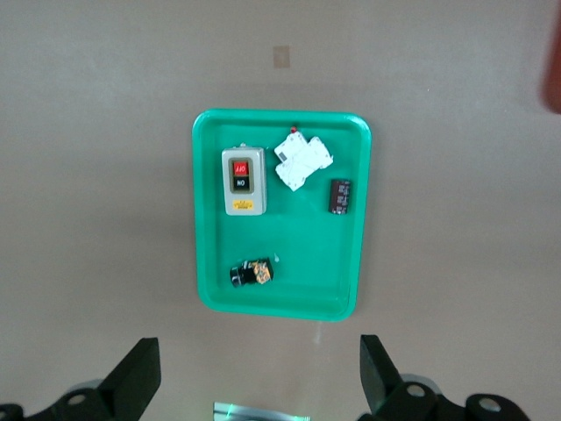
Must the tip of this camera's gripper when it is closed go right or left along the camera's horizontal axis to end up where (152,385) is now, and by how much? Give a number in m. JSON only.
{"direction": "left", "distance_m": 0.045}

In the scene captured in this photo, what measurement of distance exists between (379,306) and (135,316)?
0.450m

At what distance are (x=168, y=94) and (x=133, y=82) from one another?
0.059 meters

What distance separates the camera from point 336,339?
60.3cm

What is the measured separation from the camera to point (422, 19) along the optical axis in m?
0.456

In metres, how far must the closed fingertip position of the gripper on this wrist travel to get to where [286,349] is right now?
0.494

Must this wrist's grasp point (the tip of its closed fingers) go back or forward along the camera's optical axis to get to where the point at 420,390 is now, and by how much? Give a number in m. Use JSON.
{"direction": "back", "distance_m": 0.061}

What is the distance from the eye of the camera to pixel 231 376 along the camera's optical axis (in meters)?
0.653

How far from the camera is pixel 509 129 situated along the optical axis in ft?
1.572

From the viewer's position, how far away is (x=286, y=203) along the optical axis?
0.546 metres

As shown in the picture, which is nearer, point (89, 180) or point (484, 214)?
point (484, 214)

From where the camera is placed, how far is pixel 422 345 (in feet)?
1.923

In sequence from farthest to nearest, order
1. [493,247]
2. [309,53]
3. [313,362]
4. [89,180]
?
[313,362]
[89,180]
[493,247]
[309,53]

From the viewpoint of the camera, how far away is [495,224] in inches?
20.35

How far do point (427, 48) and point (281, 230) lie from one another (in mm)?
338

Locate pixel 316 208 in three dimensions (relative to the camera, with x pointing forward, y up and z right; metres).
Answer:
(0.542, 0.010, 0.052)

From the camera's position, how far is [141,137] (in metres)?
0.547

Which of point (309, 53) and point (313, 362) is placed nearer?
point (309, 53)

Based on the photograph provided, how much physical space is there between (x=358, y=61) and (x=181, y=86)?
0.267 m

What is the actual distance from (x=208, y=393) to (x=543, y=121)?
73.5 centimetres

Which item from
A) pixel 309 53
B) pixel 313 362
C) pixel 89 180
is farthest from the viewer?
pixel 313 362

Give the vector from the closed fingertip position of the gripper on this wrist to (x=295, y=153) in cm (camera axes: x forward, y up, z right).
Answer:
(32.6, 15.0, 2.8)

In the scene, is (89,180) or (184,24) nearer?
(184,24)

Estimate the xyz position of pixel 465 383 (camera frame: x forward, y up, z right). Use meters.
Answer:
(0.596, -0.300, 0.322)

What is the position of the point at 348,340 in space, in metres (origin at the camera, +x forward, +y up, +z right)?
(0.601, -0.224, 0.116)

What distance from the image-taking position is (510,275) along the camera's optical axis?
535mm

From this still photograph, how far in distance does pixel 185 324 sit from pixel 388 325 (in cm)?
36.8
